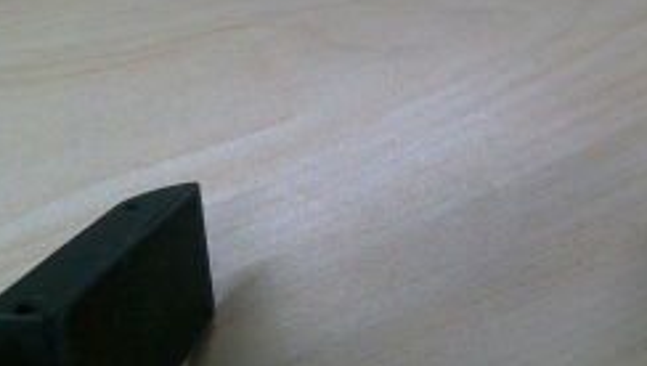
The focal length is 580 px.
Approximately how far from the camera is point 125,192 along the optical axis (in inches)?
5.99

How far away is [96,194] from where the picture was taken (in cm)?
15.3

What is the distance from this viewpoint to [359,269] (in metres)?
0.132

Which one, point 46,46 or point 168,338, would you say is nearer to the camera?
point 168,338

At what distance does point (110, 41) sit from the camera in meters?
0.177

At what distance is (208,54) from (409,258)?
8.4 cm

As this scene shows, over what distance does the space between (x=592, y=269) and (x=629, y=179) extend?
27 mm

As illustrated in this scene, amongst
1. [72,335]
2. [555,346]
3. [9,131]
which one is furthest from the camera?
[9,131]

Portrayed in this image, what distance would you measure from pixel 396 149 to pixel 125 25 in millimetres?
91

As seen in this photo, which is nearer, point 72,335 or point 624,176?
point 72,335

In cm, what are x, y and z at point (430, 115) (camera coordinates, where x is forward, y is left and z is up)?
(14.9, -2.8, 1.8)

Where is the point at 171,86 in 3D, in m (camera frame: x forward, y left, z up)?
(0.166, 0.041, 0.027)

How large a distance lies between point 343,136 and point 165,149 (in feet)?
0.150

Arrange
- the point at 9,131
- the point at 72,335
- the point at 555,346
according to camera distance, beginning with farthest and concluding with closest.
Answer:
the point at 9,131 > the point at 555,346 > the point at 72,335

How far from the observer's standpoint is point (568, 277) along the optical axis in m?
0.124

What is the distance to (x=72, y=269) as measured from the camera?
0.075 meters

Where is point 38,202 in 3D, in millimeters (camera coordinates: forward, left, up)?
(154, 69, -5)

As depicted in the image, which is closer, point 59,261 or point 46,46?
point 59,261

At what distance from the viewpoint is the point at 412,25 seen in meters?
0.165

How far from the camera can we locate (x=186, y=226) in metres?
0.096

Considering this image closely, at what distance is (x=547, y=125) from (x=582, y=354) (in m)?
0.058

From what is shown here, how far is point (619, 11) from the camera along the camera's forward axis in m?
0.157

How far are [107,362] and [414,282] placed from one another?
7.1cm
